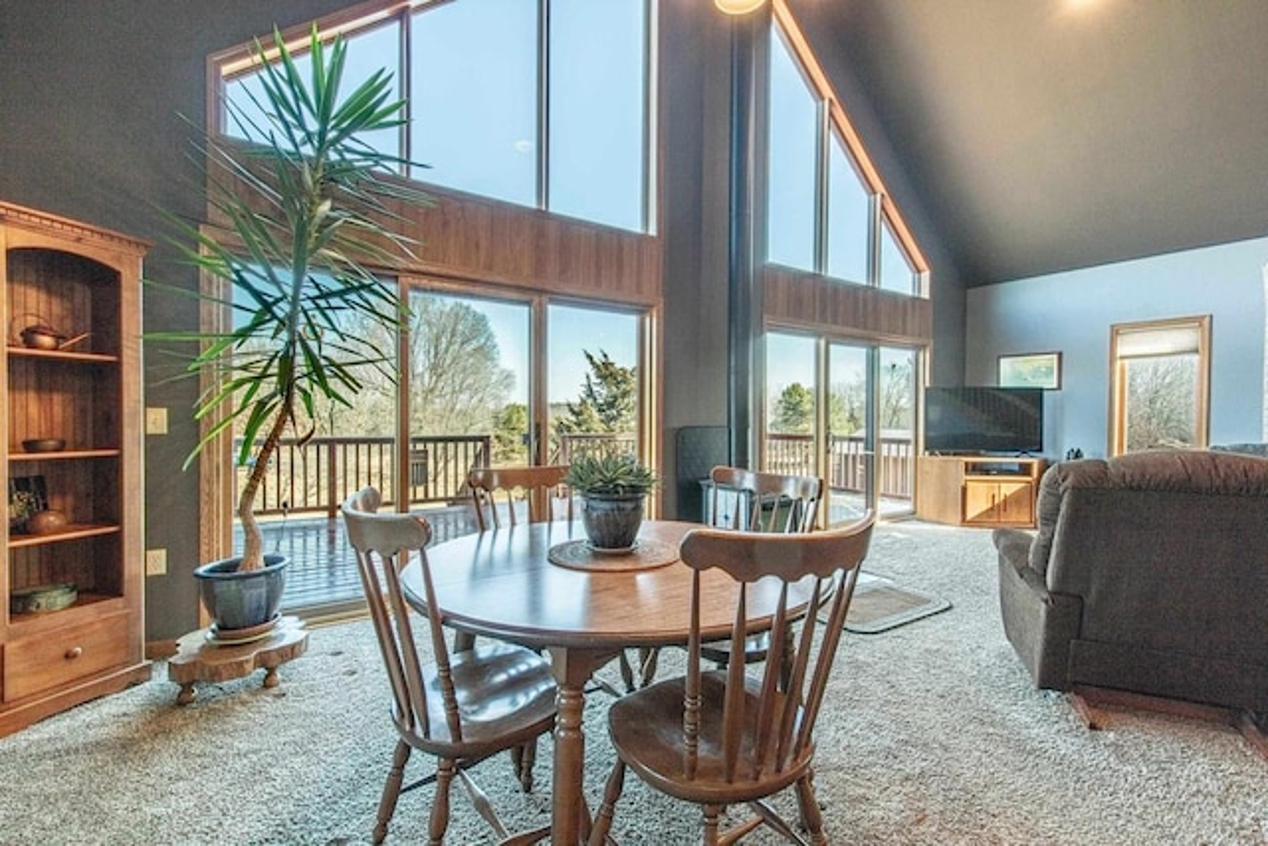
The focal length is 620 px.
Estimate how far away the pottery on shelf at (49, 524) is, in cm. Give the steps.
Opposite edges: (26, 526), (67, 519)
Actual span ~ 16.2 cm
Apparent span = sqrt((67 - 26)**2 + (526 - 519)**2) = 42 px
Distance from the camera = focal length * actual span / apparent span = 620 * 16.2 / 42 = 239.1 cm
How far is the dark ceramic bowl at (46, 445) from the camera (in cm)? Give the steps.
Opposite edges: (21, 445), (65, 444)
Actual span ~ 17.0 cm
Apparent span = sqrt((65 - 21)**2 + (445 - 444)**2) = 44 px
Distance from the camera = focal length * actual span / apparent span = 620 * 17.0 / 44 = 239.5 cm
